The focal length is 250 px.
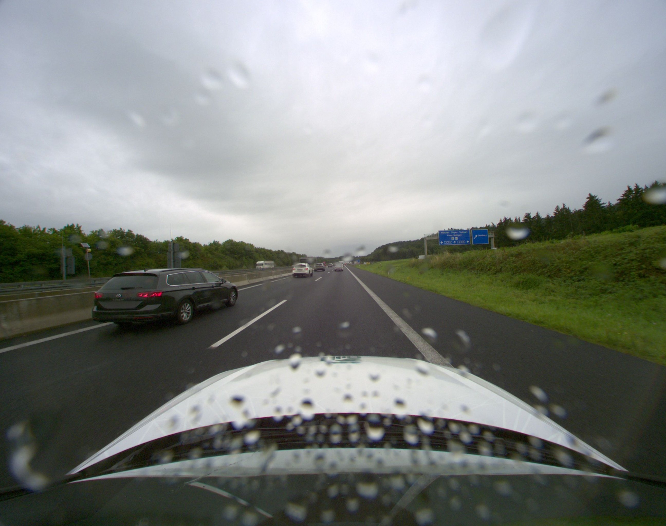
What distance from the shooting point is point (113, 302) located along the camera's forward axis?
15.9 feet

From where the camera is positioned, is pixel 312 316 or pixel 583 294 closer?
pixel 312 316

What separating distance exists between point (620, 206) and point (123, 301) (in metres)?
110

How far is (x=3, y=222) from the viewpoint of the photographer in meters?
45.4

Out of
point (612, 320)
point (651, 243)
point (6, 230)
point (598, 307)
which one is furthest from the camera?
point (6, 230)

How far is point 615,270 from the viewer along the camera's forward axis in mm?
8683

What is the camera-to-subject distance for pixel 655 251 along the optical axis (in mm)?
7775

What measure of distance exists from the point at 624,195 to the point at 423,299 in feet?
325

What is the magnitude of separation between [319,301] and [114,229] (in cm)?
7823

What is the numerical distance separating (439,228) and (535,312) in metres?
64.9

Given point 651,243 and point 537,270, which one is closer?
point 651,243

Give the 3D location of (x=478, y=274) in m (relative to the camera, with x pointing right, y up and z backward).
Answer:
(9.32, -0.87, -16.52)

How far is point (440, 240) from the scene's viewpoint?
68070mm

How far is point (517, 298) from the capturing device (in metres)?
9.27

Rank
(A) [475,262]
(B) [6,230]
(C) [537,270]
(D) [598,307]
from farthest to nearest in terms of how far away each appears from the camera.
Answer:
(B) [6,230] > (A) [475,262] > (C) [537,270] > (D) [598,307]

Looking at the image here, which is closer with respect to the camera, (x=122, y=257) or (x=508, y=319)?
(x=508, y=319)

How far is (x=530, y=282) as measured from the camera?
11211 mm

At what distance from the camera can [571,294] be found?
9.01 meters

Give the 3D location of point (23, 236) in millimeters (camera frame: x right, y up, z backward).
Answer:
(-58087, 4553, -46089)

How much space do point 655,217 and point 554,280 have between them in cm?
9266

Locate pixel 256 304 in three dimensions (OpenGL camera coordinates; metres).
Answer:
(-3.15, -1.64, -9.60)

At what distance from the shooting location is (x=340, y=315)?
7.33 m

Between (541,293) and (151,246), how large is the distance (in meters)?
84.0
